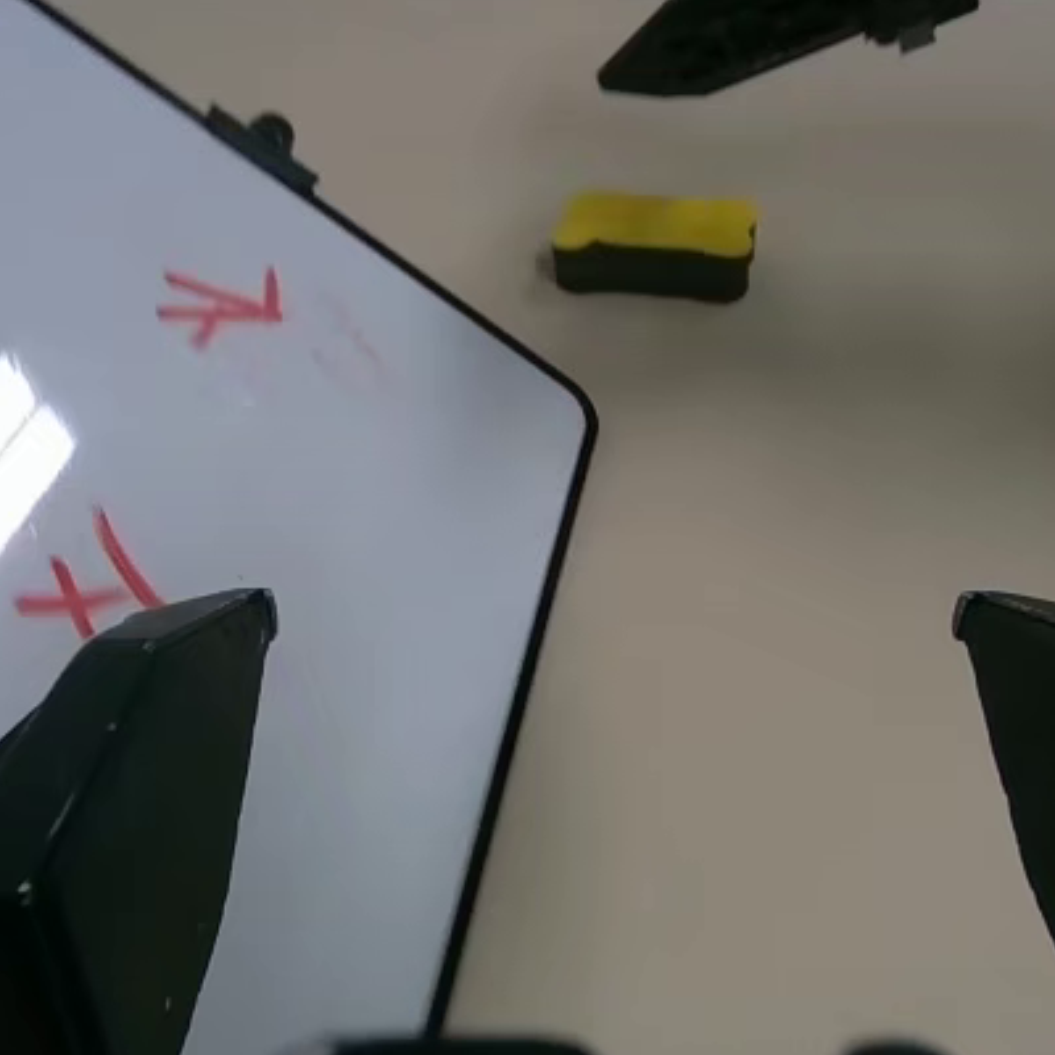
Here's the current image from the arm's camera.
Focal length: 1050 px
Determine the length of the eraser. 0.065 m
